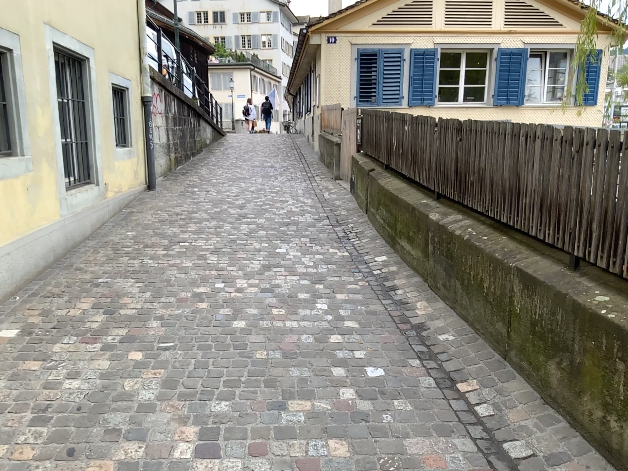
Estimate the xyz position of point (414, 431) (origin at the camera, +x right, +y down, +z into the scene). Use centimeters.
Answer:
(47, 87, 231)

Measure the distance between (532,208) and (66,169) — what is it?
383cm

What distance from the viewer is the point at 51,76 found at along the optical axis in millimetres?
4273

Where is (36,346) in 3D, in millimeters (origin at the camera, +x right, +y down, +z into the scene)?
(-1530, 620, 2930)

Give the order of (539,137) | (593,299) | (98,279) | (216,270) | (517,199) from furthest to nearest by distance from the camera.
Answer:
(216,270)
(98,279)
(517,199)
(539,137)
(593,299)

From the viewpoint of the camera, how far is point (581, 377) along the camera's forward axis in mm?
2211

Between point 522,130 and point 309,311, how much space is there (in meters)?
1.76

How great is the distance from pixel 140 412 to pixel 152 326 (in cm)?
93

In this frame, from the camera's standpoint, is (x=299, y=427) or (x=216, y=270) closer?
(x=299, y=427)

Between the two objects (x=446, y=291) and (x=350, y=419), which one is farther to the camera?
(x=446, y=291)

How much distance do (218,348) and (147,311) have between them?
2.49 feet

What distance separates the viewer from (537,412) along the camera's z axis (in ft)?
7.89

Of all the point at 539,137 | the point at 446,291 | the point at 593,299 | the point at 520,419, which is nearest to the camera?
the point at 593,299

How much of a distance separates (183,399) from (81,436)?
1.54ft

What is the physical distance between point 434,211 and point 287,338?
159 centimetres

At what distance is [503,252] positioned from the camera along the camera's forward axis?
2.84m

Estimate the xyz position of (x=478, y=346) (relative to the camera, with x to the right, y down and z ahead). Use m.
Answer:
(1.00, 0.65, 3.06)

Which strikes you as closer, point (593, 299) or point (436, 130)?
point (593, 299)

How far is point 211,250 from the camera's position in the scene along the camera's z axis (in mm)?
4965

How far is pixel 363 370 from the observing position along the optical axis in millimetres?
2811

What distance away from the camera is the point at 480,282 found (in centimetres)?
316

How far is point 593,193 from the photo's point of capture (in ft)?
7.54

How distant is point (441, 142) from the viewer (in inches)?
161
